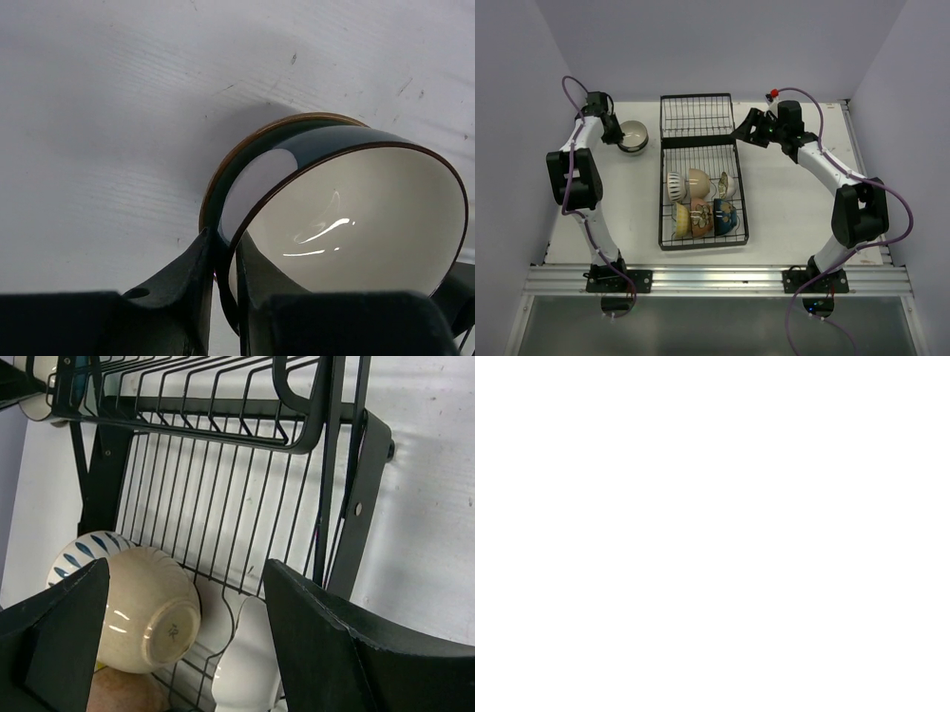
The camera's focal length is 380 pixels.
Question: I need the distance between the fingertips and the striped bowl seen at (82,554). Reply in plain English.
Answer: Close to 233 millimeters.

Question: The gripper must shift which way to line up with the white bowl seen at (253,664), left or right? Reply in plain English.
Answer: From what I can see, right.

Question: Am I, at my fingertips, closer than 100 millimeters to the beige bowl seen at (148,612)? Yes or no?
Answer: no

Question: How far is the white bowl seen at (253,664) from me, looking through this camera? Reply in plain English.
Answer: About 256 millimeters.

